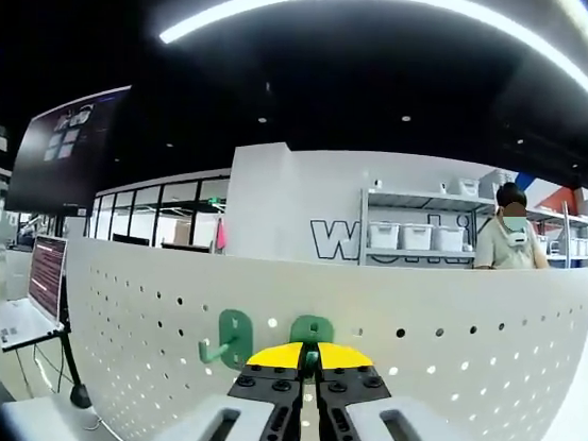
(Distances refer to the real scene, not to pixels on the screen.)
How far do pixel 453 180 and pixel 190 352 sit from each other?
317.5 centimetres

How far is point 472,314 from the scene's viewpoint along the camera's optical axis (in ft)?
0.311

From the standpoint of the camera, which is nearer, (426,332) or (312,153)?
(426,332)

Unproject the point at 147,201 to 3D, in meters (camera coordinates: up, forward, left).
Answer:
(0.481, 4.208, 3.242)

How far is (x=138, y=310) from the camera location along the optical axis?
6.08 inches

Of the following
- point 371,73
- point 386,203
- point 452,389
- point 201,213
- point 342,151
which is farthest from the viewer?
point 201,213

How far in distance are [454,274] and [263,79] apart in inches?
94.74

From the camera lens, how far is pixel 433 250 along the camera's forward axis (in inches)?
73.85

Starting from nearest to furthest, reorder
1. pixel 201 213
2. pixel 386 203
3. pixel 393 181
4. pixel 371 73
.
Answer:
pixel 371 73 → pixel 386 203 → pixel 393 181 → pixel 201 213

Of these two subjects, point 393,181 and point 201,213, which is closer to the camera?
point 393,181

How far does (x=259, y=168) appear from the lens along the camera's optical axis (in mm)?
2837

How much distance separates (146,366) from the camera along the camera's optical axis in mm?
145

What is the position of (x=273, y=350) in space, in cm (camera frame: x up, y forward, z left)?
(-5.9, 9.0, 1.0)

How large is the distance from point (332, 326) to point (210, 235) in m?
3.785

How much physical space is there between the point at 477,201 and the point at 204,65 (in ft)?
10.229

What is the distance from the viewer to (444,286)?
0.104 metres

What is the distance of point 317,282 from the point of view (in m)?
0.122

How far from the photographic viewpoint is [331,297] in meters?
0.119

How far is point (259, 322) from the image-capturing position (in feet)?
0.414

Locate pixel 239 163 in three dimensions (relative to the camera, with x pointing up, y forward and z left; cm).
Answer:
(78.1, 292.6, 73.4)

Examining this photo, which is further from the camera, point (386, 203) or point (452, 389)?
point (386, 203)

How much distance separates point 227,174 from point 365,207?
2.622 metres

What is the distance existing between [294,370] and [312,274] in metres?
0.059
